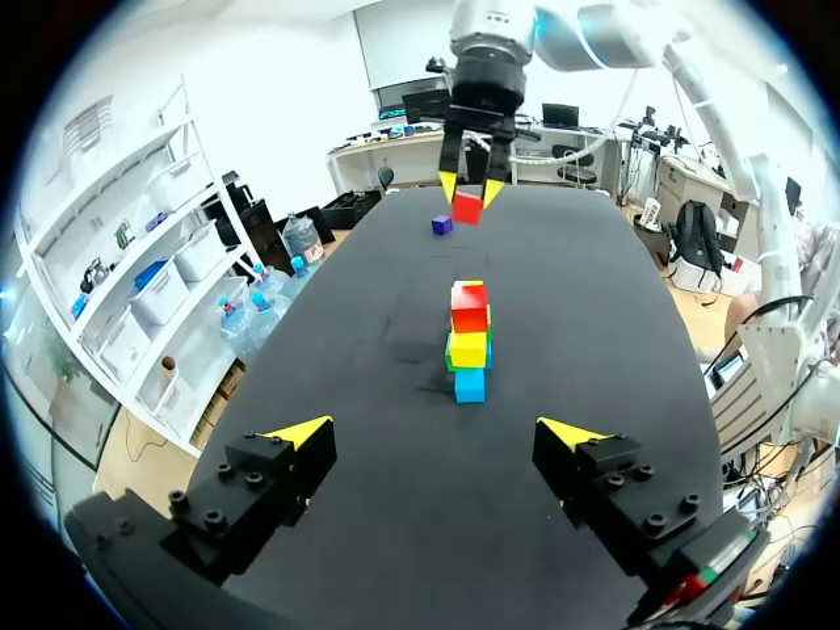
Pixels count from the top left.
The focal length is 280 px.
How far off is the red cube located at (467, 206) from whoever took this picture? No need to be exact.
0.28 m
Who's closer to the camera, the small purple cube located at (441, 223) or the yellow cube located at (467, 347)?
the yellow cube
What width must the gripper clear to close on the yellow cube located at (467, 347)? No need to be exact.
0.03 m
